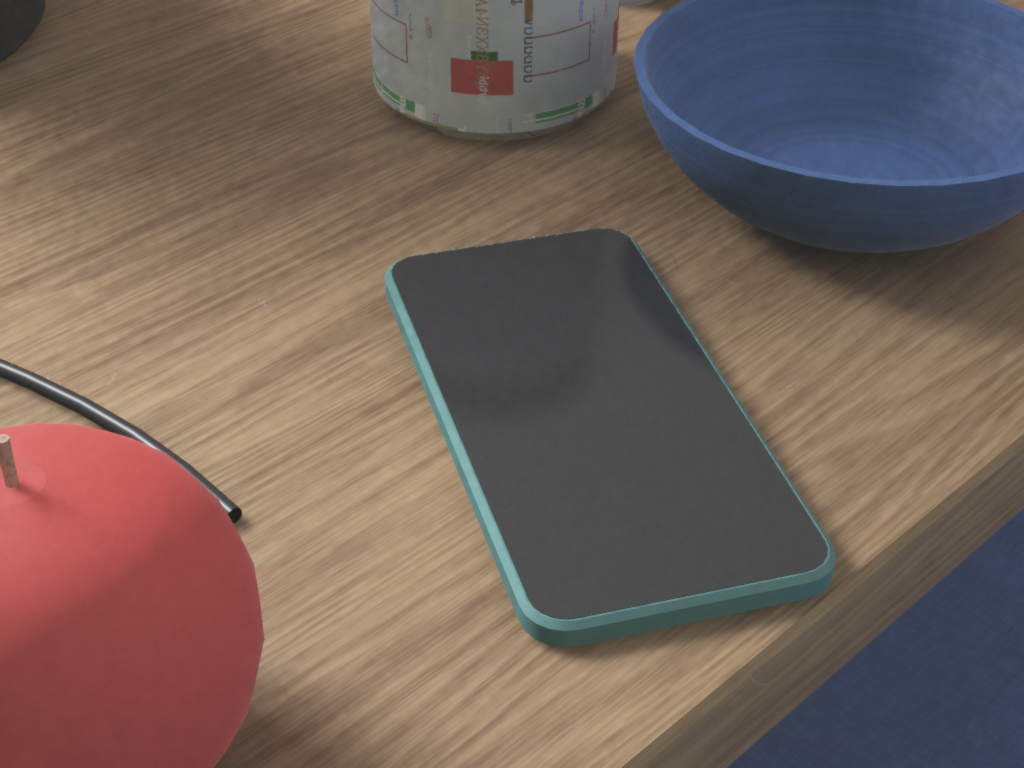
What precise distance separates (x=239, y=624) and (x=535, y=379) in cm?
14.7

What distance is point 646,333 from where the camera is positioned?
0.459 metres

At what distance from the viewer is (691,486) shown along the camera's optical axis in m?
0.408

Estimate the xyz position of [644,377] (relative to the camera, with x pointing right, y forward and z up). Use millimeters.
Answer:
(34, 443, 2)

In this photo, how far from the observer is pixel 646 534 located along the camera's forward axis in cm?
39.5

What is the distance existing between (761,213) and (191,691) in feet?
0.790

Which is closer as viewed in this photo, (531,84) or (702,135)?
(702,135)

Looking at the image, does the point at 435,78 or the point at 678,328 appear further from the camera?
the point at 435,78

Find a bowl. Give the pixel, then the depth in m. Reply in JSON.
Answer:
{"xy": [844, 115], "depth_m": 0.561}

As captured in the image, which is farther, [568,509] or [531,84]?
[531,84]

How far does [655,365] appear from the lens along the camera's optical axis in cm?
44.7

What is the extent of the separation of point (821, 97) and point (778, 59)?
19 mm

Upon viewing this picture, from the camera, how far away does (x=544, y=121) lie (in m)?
0.554

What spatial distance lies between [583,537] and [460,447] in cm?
4.4

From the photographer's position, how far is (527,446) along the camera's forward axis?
16.54 inches

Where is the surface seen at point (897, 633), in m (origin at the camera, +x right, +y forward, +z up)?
(0.281, 1.239, -0.182)

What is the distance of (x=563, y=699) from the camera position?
36.5 centimetres

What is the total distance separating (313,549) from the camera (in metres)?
0.402
